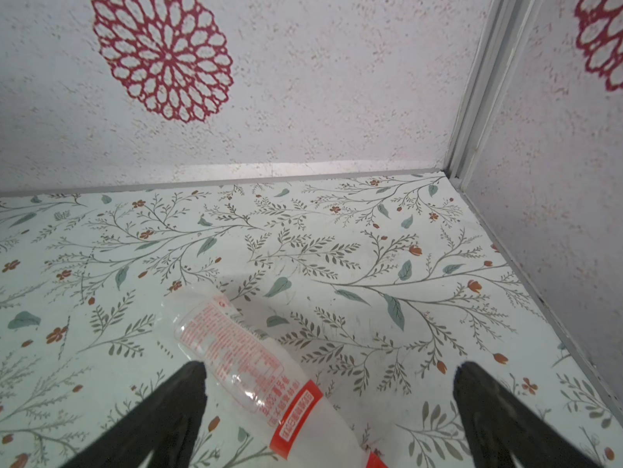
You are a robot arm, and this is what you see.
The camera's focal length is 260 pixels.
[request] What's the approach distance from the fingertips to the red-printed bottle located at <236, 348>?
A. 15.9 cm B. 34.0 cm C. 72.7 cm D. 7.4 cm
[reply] D. 7.4 cm
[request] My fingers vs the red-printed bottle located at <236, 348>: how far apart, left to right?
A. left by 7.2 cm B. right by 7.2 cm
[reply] A. left by 7.2 cm
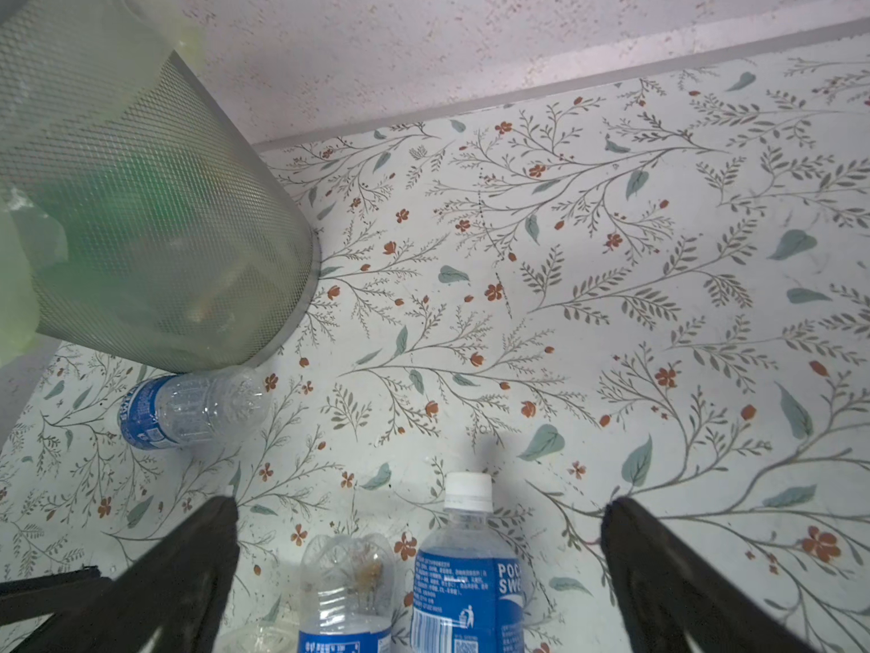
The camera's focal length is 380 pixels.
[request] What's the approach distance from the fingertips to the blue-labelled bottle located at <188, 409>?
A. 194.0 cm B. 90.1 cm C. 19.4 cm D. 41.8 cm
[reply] C. 19.4 cm
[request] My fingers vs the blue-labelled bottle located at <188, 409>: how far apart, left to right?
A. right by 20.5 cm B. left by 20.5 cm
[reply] B. left by 20.5 cm
